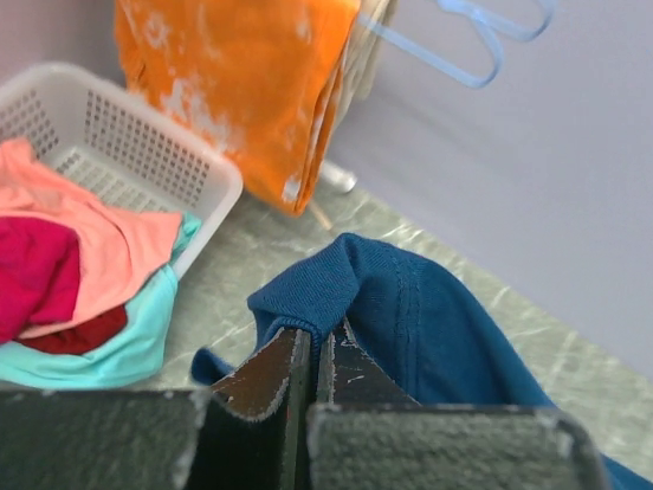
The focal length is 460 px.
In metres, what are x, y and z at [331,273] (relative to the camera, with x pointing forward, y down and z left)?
(0.141, 0.009, -0.002)

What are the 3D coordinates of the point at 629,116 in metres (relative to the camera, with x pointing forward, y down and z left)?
(0.495, -0.140, -0.332)

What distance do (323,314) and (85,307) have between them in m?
0.369

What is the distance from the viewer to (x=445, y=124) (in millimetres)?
604

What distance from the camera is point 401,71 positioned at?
0.576m

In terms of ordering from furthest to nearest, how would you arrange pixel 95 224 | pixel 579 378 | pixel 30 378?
1. pixel 579 378
2. pixel 95 224
3. pixel 30 378

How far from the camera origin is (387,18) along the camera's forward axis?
42.6cm

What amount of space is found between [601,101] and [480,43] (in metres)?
0.146

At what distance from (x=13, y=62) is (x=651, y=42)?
642mm

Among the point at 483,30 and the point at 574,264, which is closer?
the point at 483,30

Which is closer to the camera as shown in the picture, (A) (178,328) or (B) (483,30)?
(B) (483,30)

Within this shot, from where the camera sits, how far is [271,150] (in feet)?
1.636

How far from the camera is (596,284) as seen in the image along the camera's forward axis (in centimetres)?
68.8

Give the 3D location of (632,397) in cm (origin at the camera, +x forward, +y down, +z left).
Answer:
(76.4, 26.2, -52.7)

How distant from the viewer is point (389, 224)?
2.413 ft

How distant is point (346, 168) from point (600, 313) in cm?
47.3

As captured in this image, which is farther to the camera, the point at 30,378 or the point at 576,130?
the point at 576,130

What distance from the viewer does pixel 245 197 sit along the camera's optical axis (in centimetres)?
66.2

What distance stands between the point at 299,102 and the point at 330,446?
0.425m

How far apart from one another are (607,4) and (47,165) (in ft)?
2.083

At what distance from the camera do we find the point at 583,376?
2.442 feet

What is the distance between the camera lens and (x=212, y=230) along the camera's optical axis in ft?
1.653

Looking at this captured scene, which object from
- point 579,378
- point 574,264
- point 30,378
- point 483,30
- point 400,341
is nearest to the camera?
point 400,341
